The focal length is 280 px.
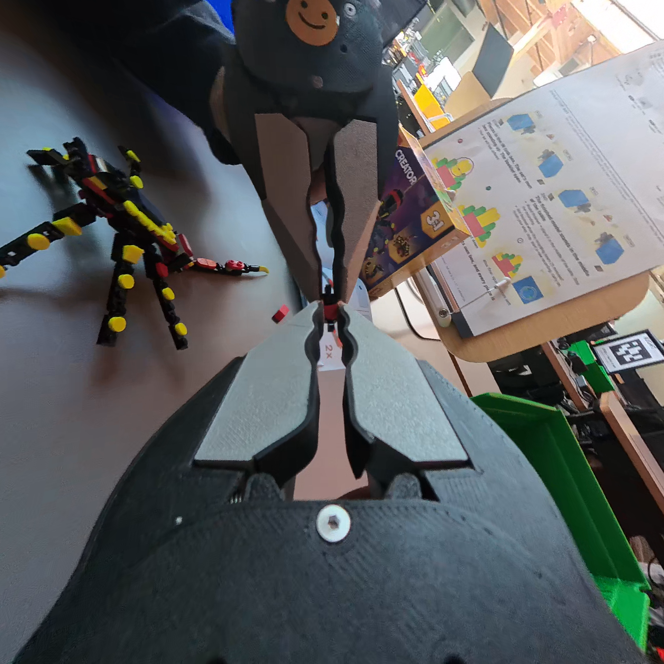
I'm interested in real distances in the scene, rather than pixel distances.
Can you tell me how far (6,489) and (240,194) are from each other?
288 millimetres

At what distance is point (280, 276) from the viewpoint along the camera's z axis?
291 millimetres

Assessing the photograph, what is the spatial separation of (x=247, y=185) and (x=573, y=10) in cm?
794.6

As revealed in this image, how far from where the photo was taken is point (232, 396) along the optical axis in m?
0.08

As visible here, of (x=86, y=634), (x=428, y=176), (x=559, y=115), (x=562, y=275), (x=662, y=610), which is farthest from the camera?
(x=662, y=610)

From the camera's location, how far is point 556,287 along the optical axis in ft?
1.12

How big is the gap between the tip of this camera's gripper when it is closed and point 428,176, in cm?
25.3

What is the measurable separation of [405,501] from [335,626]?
0.02m

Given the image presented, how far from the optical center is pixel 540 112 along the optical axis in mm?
378

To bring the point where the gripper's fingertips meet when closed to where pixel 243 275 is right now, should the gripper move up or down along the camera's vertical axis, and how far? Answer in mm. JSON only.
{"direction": "up", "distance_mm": 39}

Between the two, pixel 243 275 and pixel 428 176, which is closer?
pixel 243 275

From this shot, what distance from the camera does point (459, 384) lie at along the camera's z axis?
469mm

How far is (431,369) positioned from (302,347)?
45mm

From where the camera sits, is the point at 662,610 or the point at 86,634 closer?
the point at 86,634

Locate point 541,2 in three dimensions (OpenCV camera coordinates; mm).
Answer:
(3521, -5554, 4692)

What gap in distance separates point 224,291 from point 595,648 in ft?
0.81

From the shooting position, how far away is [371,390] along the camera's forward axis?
83 millimetres

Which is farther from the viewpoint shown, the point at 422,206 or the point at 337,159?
the point at 422,206

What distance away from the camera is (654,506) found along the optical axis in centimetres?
135.4

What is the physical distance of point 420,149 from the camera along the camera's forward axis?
0.34 meters

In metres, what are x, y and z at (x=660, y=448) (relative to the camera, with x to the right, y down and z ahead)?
(2.116, 0.747, 1.793)

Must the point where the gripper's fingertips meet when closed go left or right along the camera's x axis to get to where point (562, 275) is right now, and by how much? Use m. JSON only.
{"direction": "right", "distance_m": 0.283}

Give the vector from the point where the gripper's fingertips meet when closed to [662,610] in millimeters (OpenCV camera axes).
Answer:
(1587, 1352, 1183)

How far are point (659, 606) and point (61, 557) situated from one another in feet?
7.96

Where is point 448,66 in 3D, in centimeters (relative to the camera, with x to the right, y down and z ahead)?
(173.7, -394.5, 414.6)

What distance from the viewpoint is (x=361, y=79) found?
144 mm

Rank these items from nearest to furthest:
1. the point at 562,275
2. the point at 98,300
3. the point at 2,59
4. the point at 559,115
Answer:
the point at 98,300 < the point at 2,59 < the point at 562,275 < the point at 559,115
